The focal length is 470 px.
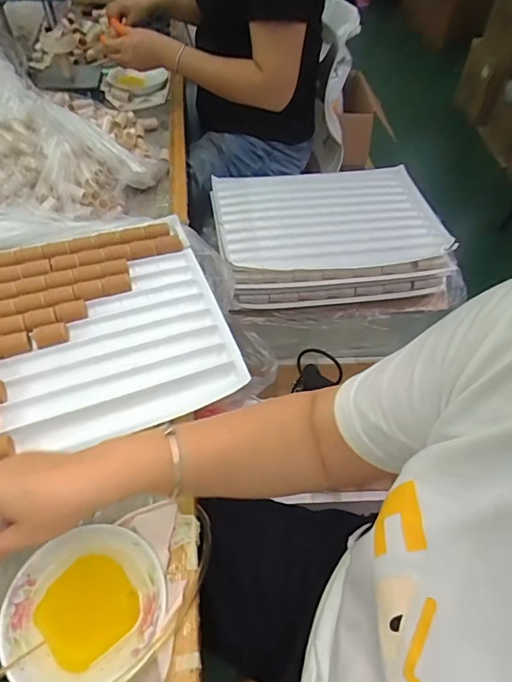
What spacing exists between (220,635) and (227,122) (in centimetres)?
100.0

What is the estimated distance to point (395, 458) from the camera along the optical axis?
336 millimetres

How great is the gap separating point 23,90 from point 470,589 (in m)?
0.90

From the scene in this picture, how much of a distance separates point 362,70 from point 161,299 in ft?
6.01

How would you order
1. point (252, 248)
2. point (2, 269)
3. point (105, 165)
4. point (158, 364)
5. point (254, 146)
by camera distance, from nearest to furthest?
point (158, 364)
point (2, 269)
point (105, 165)
point (252, 248)
point (254, 146)

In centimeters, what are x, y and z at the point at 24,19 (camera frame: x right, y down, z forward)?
(-52.9, -73.6, 106.5)

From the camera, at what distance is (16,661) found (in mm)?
373

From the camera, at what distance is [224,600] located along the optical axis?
55.0cm

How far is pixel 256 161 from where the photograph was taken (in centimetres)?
110.6

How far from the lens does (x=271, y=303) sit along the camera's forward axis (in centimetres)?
91.9

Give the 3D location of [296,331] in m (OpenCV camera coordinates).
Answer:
(0.083, -0.018, 0.942)

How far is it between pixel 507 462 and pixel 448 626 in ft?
0.29

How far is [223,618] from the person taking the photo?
0.54 m

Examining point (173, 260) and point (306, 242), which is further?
point (306, 242)

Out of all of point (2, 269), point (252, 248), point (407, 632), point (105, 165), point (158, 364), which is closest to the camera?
point (407, 632)

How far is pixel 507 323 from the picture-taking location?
239 millimetres

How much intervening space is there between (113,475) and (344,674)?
22.5 cm

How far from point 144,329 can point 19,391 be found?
0.489 feet

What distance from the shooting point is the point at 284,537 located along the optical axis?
0.57 metres

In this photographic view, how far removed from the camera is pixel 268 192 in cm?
102.9

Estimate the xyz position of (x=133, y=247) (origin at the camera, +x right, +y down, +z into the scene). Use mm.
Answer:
(-164, -125, 623)

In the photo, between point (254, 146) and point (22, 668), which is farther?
point (254, 146)
